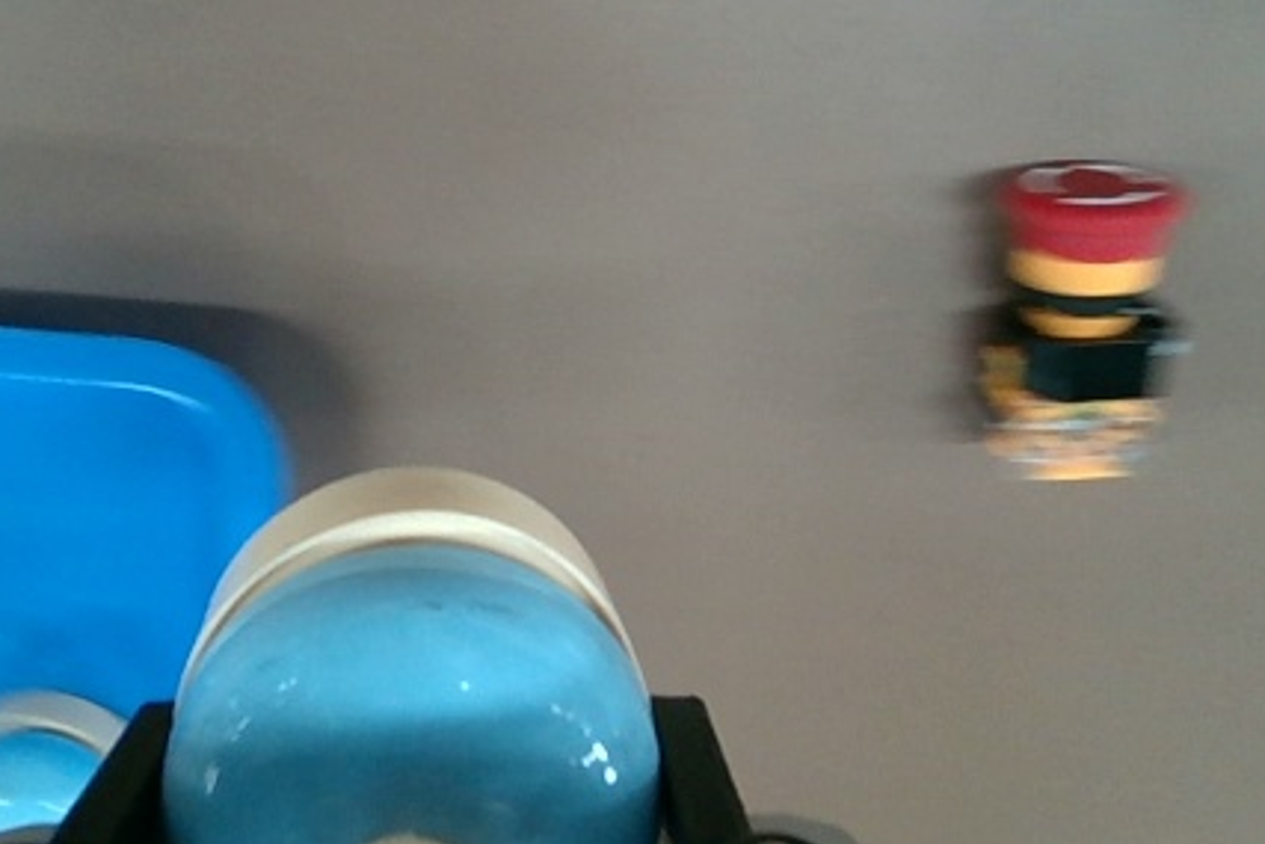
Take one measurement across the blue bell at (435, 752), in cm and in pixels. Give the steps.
Real span: about 5.6 cm
Opposite edges: (167, 752), (659, 752)
Apparent span = 659 - 167 = 492 px
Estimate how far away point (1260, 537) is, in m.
0.329
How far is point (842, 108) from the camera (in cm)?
28.8
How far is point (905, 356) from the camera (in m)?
0.312
